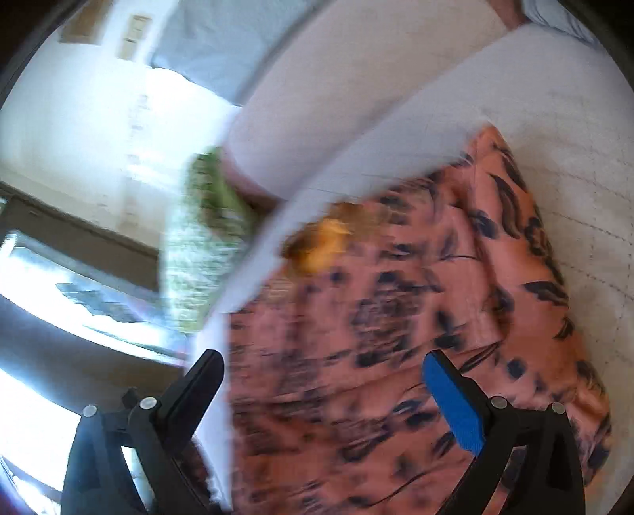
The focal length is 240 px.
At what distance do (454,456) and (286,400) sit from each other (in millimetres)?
207

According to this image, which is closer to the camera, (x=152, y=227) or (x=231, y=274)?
(x=231, y=274)

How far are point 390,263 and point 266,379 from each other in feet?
0.764

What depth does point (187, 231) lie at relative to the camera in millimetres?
564

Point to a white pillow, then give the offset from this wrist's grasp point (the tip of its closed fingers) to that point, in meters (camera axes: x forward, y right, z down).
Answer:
(337,99), offset (0.219, 0.029, -0.355)

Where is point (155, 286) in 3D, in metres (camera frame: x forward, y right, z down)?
(1.128, -0.909, 0.045)

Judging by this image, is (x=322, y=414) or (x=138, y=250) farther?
(x=138, y=250)

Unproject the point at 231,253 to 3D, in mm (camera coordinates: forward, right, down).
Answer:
(574, -219, -62)

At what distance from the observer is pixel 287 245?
349 millimetres

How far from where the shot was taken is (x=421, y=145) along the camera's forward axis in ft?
0.778

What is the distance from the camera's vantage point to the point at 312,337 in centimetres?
27.6

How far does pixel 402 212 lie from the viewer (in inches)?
8.40

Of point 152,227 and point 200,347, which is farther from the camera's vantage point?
point 152,227

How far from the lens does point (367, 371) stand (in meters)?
0.199

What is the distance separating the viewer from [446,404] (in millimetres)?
79

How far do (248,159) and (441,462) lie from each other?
598mm

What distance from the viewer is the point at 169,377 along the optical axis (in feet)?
3.337

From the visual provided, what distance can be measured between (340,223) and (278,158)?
29.4cm
